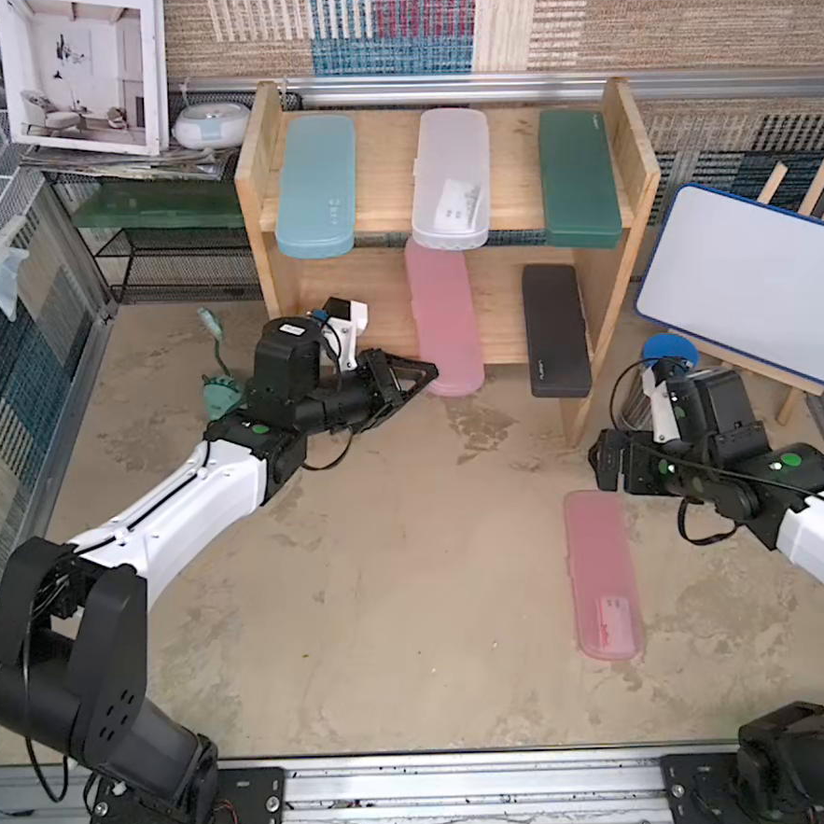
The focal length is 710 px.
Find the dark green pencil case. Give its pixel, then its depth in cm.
(580, 208), 69.9 cm
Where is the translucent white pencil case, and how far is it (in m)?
(450, 187), 0.704 m
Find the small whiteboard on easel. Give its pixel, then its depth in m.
(780, 299), 0.929 m
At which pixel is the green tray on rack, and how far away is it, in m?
(118, 204), 1.004 m
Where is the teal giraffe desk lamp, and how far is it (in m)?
(211, 324), 0.874 m
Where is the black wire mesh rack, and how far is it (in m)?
(141, 262), 1.207 m
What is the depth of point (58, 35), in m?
0.796
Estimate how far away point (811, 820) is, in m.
0.733
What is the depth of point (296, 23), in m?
0.903
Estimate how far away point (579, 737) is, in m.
0.799
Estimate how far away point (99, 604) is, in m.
0.444
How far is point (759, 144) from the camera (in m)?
1.064
